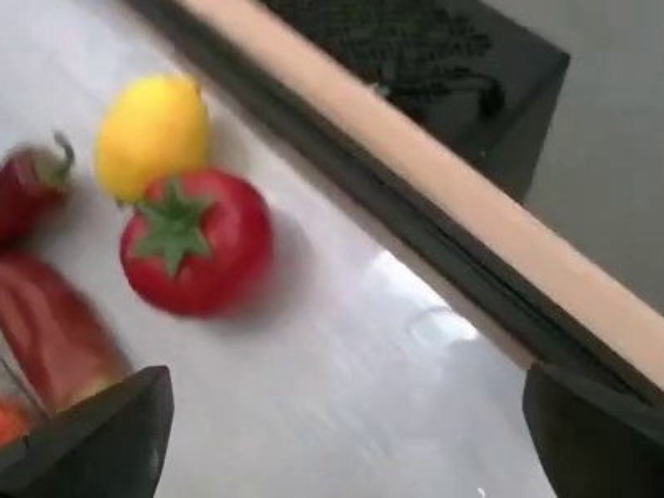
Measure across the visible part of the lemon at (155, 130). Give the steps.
Physical size ≈ 5.8 cm
Edge pixels: (96, 161), (204, 105)
Apparent size = √((204 − 96)² + (161 − 105)²) = 122 px
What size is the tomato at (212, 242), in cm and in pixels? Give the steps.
Physical size ≈ 6.4 cm
Edge pixels: (121, 242), (271, 242)
Apparent size = 271 − 121 = 150 px
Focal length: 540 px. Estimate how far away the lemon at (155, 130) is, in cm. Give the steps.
Depth = focal length × physical size / apparent size = 540 × 5.8 / 122 = 25.7 cm
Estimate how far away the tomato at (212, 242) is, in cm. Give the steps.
Depth = focal length × physical size / apparent size = 540 × 6.4 / 150 = 23.0 cm
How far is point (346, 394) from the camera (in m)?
0.25
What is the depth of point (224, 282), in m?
0.22
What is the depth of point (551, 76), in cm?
50.2
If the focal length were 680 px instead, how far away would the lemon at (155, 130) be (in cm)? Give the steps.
Depth = focal length × physical size / apparent size = 680 × 5.8 / 122 = 32.3 cm
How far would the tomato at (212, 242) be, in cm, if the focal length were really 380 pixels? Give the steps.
Depth = focal length × physical size / apparent size = 380 × 6.4 / 150 = 16.2 cm
